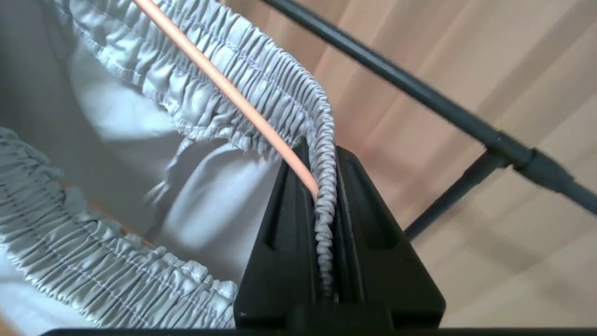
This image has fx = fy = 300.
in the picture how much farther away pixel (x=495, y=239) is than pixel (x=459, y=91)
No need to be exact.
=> 0.11 meters
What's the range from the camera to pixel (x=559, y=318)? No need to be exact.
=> 0.68 meters
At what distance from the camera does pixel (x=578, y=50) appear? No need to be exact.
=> 0.46 meters
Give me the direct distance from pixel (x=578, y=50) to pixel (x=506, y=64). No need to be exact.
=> 0.09 meters
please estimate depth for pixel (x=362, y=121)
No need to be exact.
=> 0.68 meters
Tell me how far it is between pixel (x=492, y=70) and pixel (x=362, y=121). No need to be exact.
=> 0.25 meters
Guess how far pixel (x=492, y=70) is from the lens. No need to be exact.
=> 0.51 meters
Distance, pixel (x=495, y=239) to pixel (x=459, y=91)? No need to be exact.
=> 0.34 meters
